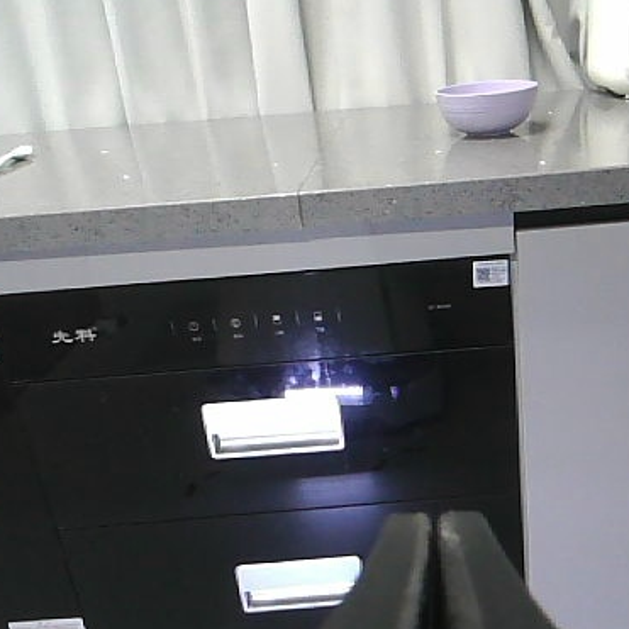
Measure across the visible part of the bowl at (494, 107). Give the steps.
Actual size: about 11.7 cm
Opposite edges: (439, 107), (531, 107)
Size in pixels = 531 - 439 = 92 px
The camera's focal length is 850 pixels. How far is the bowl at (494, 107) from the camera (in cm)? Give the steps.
Distance from the camera = focal length * actual size / size in pixels = 850 * 11.7 / 92 = 108.1 cm
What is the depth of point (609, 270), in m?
0.950
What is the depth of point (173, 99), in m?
1.491
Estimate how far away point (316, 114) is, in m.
1.454
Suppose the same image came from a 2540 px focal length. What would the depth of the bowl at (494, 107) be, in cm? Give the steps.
Distance from the camera = focal length * actual size / size in pixels = 2540 * 11.7 / 92 = 323.0 cm
